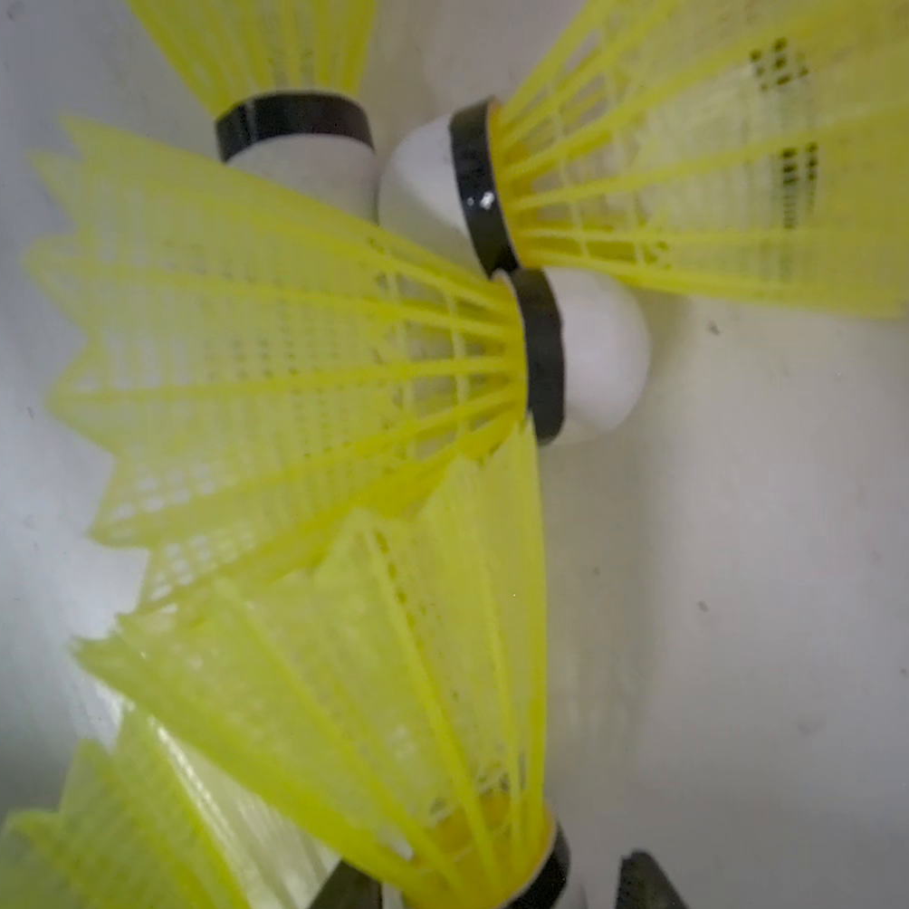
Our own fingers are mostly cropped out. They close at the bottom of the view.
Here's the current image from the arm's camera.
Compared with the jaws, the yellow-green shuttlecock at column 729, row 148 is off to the right.
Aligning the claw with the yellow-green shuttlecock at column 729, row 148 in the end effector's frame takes 3.3 cm to the right and 9.5 cm up.
